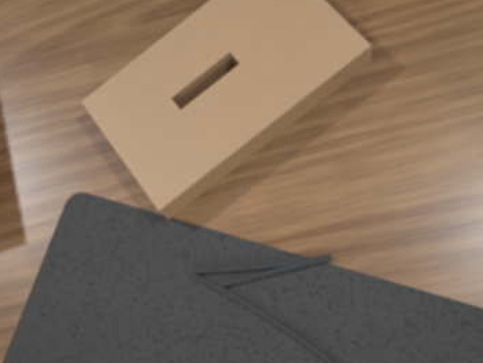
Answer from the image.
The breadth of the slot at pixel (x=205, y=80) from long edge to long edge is 1.0 centimetres.
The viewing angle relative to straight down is 21 deg.
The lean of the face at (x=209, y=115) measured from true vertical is 90 deg.
